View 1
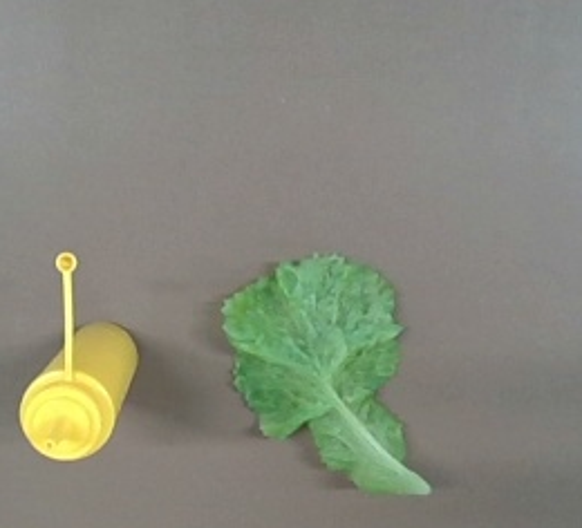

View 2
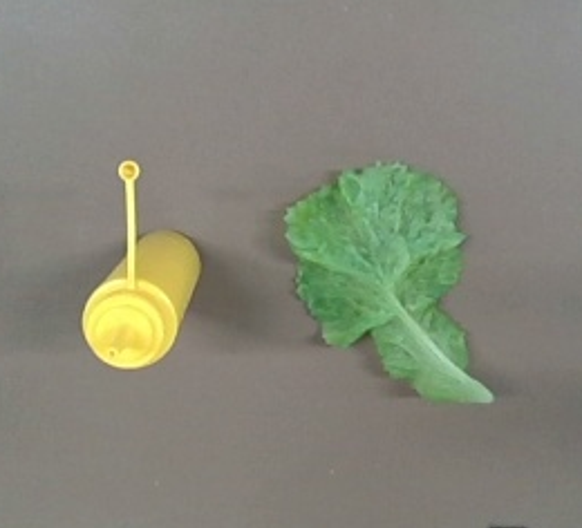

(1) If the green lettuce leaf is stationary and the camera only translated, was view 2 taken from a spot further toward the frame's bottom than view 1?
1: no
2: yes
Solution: 2
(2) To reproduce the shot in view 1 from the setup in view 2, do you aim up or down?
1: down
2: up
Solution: 2
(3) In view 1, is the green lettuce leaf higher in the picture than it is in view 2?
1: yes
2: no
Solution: 2
